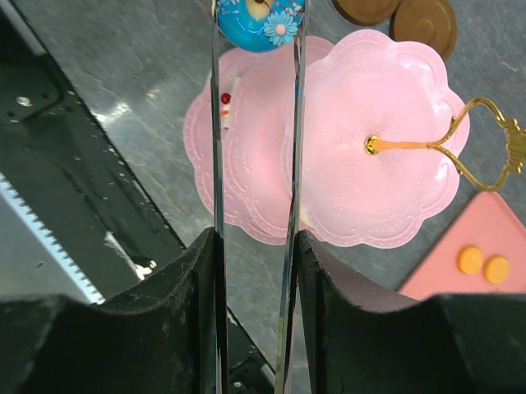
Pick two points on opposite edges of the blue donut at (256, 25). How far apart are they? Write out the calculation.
Real size ≈ 4.9 cm
Opposite edges: (219, 26), (297, 26)
Size in the image = 297 − 219 = 78 px
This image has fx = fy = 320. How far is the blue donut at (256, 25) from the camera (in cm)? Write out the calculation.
Distance from the camera = focal length × real size / size in the image = 320 × 4.9 / 78 = 20.1 cm
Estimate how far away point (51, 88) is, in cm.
35.9
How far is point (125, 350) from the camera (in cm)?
4.9
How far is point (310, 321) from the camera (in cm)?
10.0
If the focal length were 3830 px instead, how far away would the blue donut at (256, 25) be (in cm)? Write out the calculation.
Distance from the camera = focal length × real size / size in the image = 3830 × 4.9 / 78 = 240.6 cm
